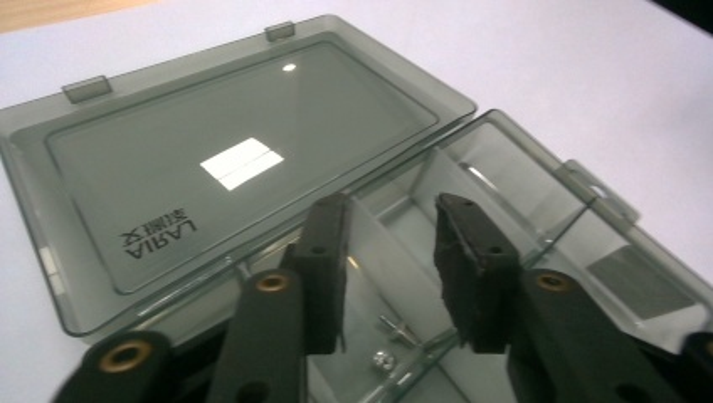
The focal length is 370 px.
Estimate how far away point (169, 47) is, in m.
0.227
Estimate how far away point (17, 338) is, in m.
0.134
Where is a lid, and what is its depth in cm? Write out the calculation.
Pixel: (172, 163)
Edge pixels: (28, 229), (438, 81)
Span in the image = sqrt((438 - 28)**2 + (229 - 81)**2) = 436 px
Real span ~ 21.4 cm
Distance from the camera = focal length * real span / span in the image = 370 * 21.4 / 436 = 18.2 cm
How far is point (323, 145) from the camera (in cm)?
20.4
